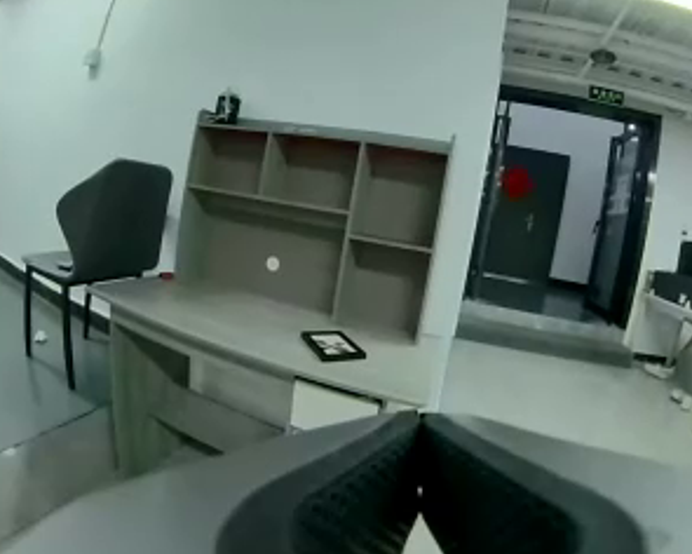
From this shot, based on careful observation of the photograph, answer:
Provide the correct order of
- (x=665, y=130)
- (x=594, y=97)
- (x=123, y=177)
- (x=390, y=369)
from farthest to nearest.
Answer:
(x=665, y=130) → (x=594, y=97) → (x=123, y=177) → (x=390, y=369)

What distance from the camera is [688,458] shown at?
145.0 cm

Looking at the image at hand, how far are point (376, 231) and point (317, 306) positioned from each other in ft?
1.082

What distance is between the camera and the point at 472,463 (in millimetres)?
83

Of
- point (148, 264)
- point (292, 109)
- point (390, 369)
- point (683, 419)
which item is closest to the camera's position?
point (390, 369)

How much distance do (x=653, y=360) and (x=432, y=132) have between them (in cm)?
385.8

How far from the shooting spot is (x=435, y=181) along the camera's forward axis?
1.033 metres

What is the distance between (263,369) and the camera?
0.795m

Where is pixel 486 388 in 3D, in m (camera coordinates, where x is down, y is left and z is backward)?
(0.821, -0.981, -2.366)

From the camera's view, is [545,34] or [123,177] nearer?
[123,177]

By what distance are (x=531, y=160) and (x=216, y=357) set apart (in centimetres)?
389.4

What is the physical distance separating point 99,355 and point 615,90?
4032 millimetres

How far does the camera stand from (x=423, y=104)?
1012mm

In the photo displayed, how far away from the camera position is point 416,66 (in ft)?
3.285

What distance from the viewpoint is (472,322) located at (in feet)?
11.122

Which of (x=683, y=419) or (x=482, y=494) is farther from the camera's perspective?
(x=683, y=419)

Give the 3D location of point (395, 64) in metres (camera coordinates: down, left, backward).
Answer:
(-0.692, -0.142, -1.023)

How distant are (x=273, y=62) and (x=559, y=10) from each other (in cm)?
238.8

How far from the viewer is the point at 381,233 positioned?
3.654 ft

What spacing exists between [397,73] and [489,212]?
296.0 centimetres

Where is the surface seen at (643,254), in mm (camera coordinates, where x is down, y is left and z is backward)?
(-170, -3084, -2894)

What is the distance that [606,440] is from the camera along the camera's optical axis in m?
1.747

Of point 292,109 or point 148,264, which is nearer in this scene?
point 292,109
